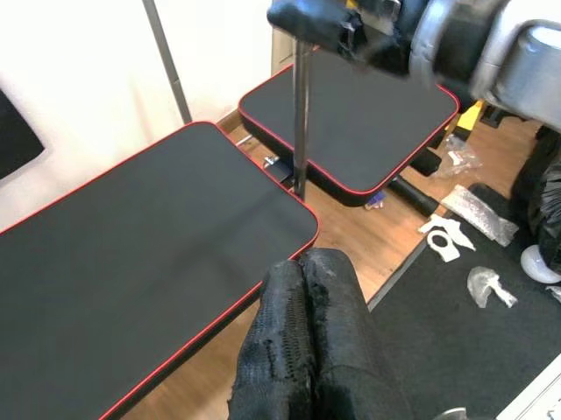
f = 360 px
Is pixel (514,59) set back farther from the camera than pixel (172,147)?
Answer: nope
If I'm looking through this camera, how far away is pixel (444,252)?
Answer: 96.5cm
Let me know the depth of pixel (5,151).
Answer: 65.5cm
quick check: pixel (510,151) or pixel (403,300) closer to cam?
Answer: pixel (403,300)
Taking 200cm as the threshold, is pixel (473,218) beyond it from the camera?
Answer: nope
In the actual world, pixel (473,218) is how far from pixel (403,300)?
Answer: 34.5cm
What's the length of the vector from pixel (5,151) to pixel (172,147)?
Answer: 34.6cm
